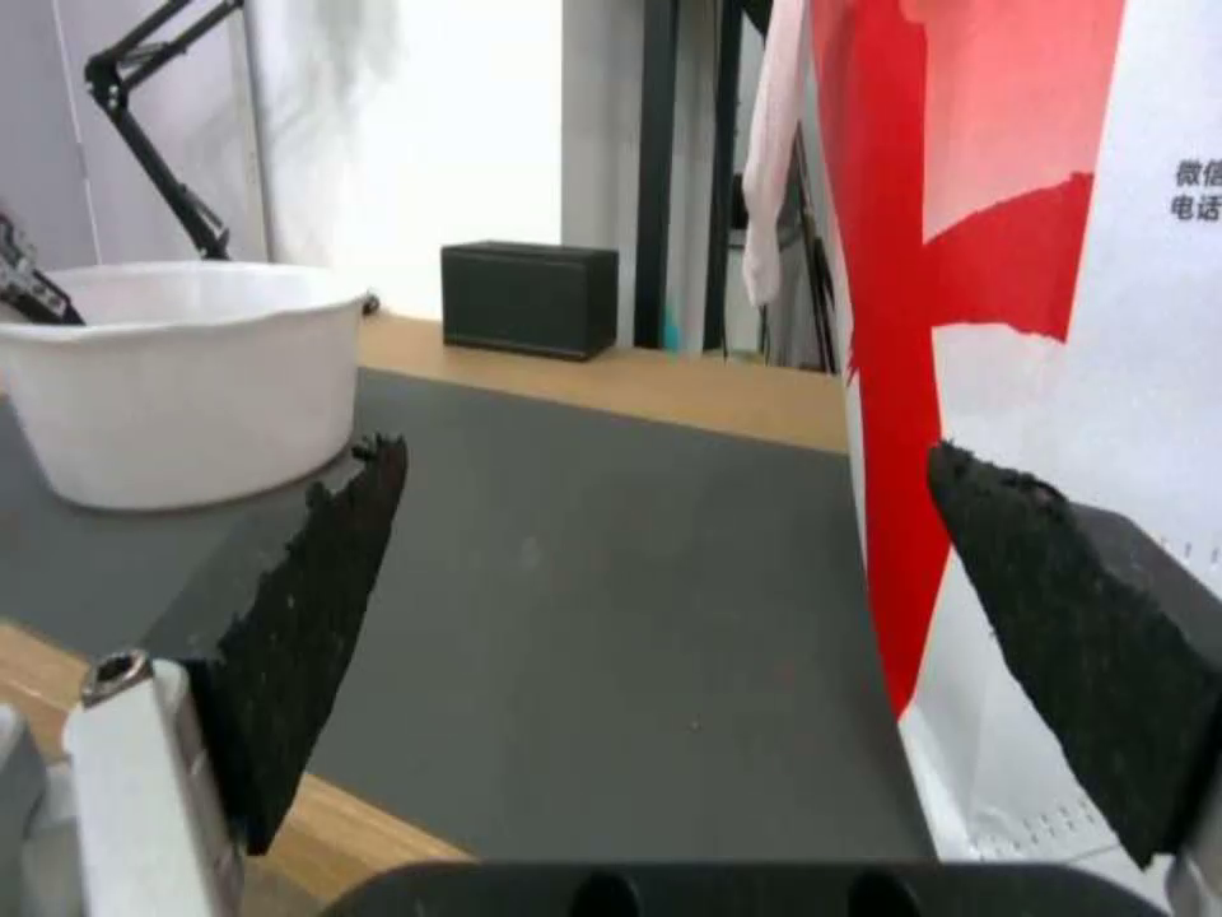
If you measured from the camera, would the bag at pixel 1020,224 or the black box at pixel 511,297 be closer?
the bag
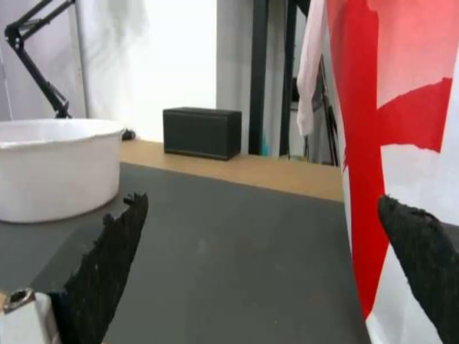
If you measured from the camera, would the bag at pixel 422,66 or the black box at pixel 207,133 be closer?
the bag
